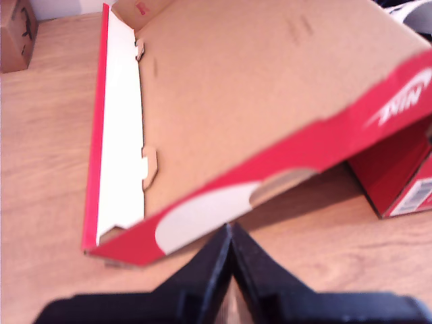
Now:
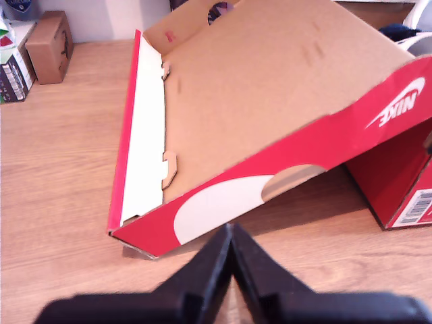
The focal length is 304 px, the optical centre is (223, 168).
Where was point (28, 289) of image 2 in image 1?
[7, 311]
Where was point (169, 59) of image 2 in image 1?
[143, 35]
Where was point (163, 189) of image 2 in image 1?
[144, 190]
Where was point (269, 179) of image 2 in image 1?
[257, 185]
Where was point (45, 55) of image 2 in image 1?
[5, 40]
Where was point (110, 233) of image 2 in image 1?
[85, 252]
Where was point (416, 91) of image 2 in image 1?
[421, 84]
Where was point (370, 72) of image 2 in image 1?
[365, 52]
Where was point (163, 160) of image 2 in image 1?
[142, 156]
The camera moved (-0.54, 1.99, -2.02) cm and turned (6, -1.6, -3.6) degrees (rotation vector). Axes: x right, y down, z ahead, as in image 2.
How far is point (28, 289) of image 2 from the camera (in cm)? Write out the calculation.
In image 1: (7, 311)
Lens distortion: small
Corrected for the turn = (7, 311) rotated by (-6, 1.6, 3.6) degrees = (-1, 334)
Disparity in y = 334 − 289 = 45 px
Pixels from centre = 334 − 168 = 166 px
Depth = (focal length × move down − pixels from centre × move ahead) / disparity = (304 × 1.99 − 166 × (-2.02)) / 45 = (604.96 − (-335.32)) / 45 = 940.28 / 45 = 20.9 cm
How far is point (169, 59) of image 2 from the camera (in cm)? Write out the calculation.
In image 1: (143, 35)
Lens distortion: small
Corrected for the turn = (143, 35) rotated by (-6, 1.6, 3.6) degrees = (162, 68)
Disparity in y = 68 − 59 = 9 px, too small to triangulate
Depth by eye ≈ 42.0 cm
